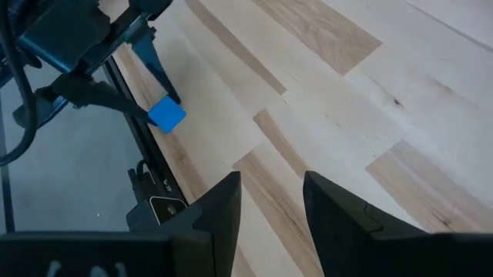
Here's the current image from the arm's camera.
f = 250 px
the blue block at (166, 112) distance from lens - 28 cm
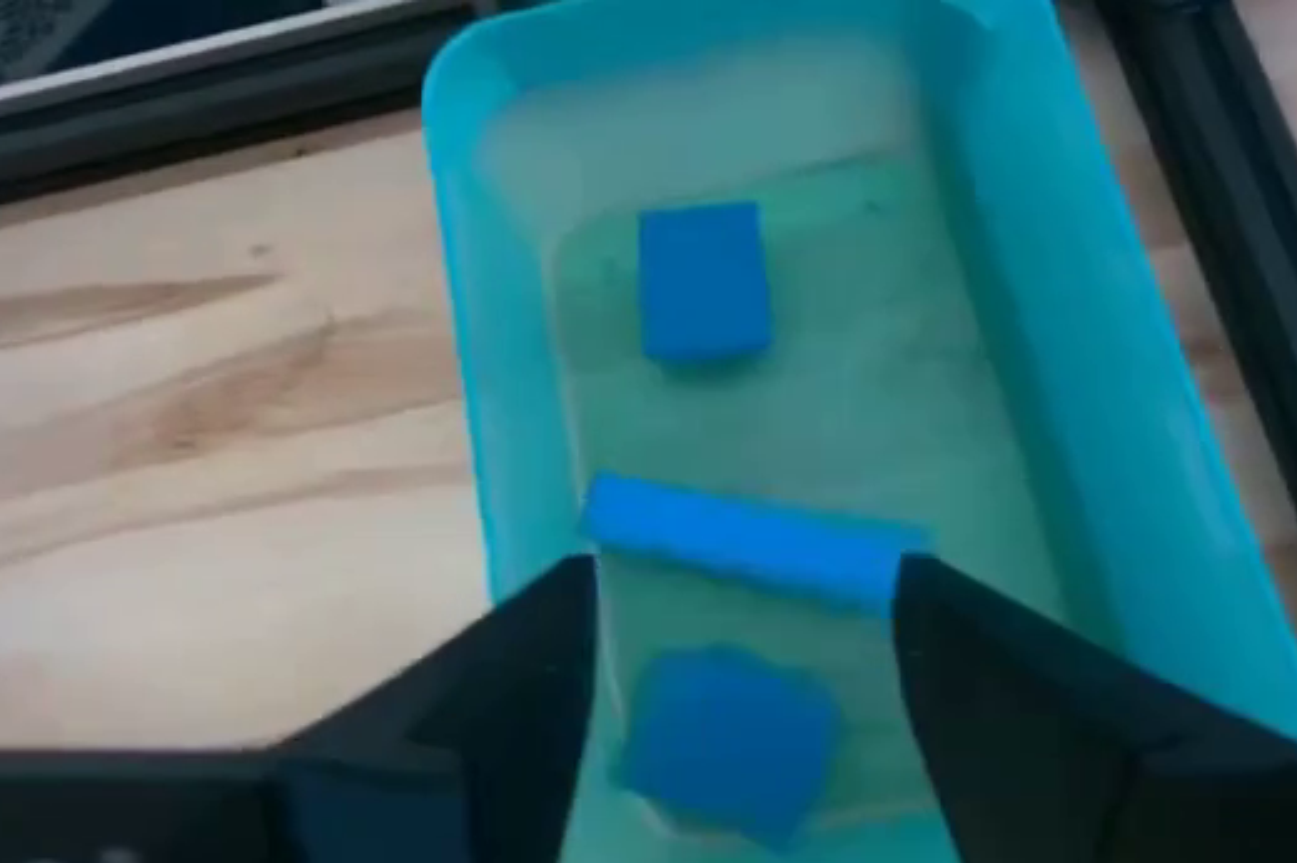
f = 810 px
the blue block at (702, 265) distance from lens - 22 cm
